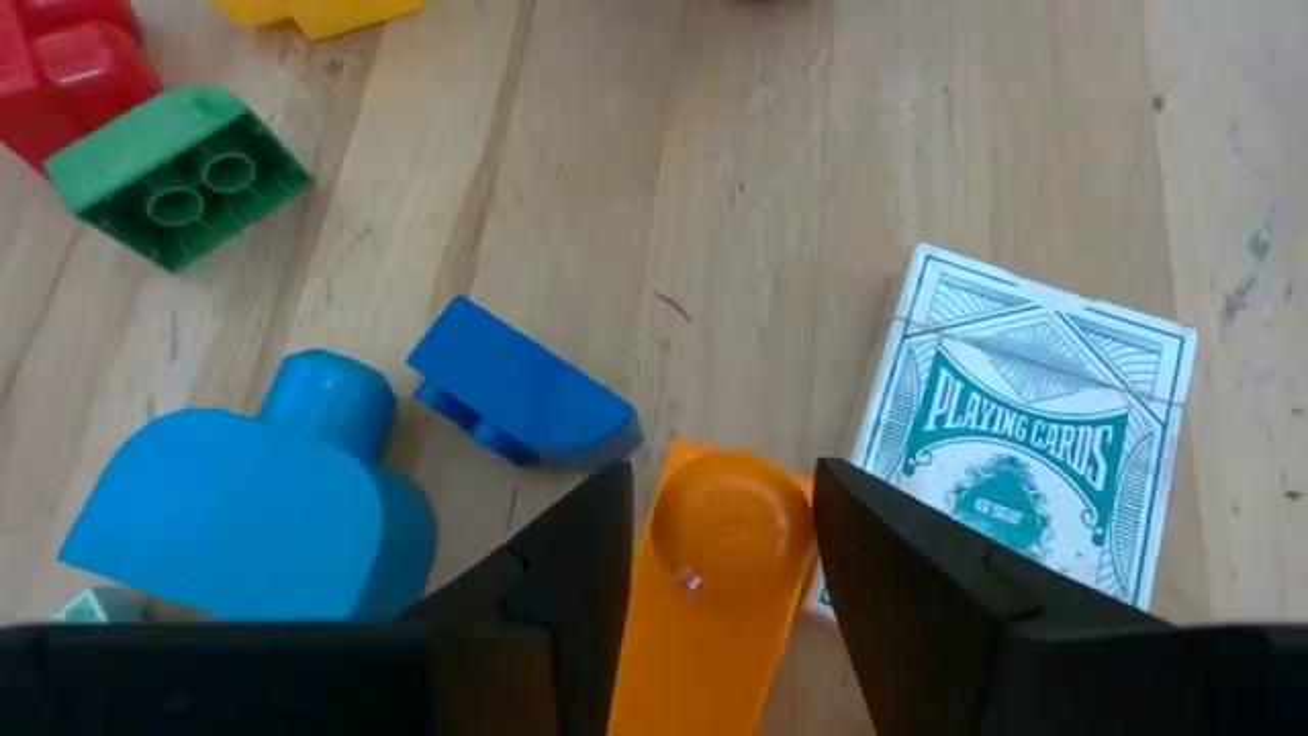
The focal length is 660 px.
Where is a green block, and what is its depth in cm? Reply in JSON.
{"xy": [184, 172], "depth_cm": 17.2}
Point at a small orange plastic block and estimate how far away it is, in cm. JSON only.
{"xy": [724, 553], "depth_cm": 10.7}
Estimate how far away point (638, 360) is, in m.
0.173
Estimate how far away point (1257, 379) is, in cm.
16.5
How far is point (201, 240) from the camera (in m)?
0.186
